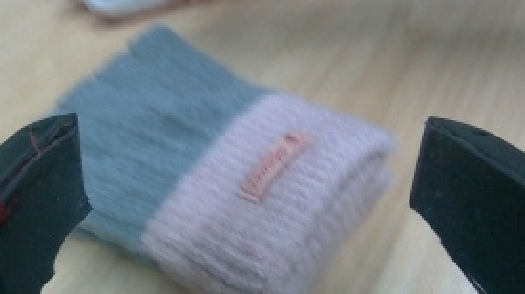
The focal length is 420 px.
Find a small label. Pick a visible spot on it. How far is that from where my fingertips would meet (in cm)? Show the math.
Where the fingertips would meet: at (245, 151), depth ≈ 11.4 cm
Small label: at (285, 151), depth ≈ 13.9 cm
Ahead = object depth − fingertip depth = 13.9 − 11.4 = 2.5 cm
Right of the fingertips ≈ 1.6 cm
Down from the fingertips ≈ 0.2 cm
Straight-line distance = √(ahead² + right² + down²) = √(2.5² + 1.6² + 0.2²) = 3.0 cm
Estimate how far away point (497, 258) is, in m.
0.073
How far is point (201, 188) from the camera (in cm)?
14.1
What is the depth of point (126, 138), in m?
0.195
